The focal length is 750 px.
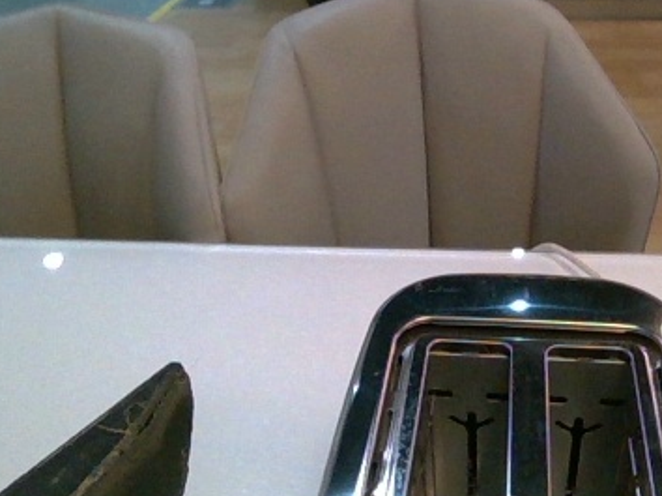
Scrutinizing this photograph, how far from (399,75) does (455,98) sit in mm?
72

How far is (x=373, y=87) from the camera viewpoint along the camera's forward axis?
34.39 inches

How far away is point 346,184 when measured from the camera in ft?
2.96

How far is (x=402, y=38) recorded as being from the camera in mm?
867

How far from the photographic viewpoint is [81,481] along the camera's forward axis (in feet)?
0.26

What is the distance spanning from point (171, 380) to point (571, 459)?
0.31m

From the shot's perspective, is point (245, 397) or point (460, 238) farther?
point (460, 238)

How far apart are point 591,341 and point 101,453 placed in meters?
0.28

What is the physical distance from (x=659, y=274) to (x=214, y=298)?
0.41m

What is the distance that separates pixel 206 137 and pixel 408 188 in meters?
0.25

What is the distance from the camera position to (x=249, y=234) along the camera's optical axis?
32.39 inches

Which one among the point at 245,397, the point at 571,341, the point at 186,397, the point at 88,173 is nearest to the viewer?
the point at 186,397

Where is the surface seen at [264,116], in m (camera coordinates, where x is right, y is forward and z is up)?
(-0.071, 0.835, 0.145)

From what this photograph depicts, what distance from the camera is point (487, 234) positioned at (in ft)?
3.03

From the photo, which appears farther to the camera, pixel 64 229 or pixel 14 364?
pixel 64 229

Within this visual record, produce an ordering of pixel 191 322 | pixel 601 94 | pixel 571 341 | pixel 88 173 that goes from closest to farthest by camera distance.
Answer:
pixel 571 341 < pixel 191 322 < pixel 601 94 < pixel 88 173

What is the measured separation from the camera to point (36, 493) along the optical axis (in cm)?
7.9

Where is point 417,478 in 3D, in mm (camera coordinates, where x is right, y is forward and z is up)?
(36, 301, -93)

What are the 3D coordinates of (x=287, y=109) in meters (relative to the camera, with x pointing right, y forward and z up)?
(-0.047, 0.842, 0.155)

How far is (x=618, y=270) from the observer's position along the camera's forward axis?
2.218 ft

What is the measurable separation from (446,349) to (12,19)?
2.556 ft

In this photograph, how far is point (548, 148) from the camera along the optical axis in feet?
2.83
